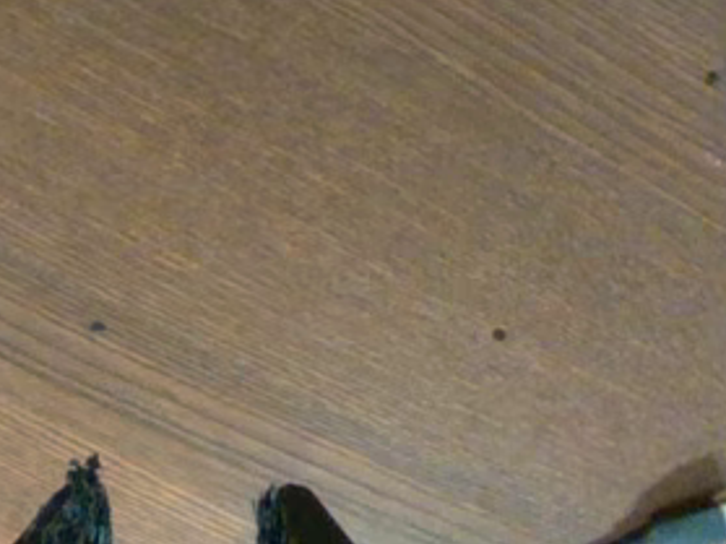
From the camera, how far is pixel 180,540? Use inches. Around 12.0 in
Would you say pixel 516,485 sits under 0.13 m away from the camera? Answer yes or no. No
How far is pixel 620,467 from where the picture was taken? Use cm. Around 34.5 cm
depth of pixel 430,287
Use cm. Around 32.1 cm
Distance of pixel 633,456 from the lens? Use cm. Around 34.6 cm
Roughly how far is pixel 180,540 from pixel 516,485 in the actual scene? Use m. Around 0.126 m
